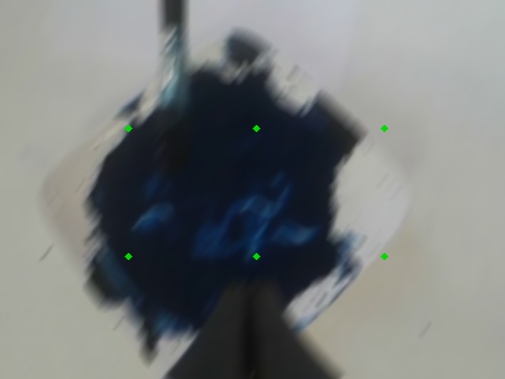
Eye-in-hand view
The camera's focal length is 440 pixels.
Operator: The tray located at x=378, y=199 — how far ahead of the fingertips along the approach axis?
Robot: Approx. 22.4 centimeters
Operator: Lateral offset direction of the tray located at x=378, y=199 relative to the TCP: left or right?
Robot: Right
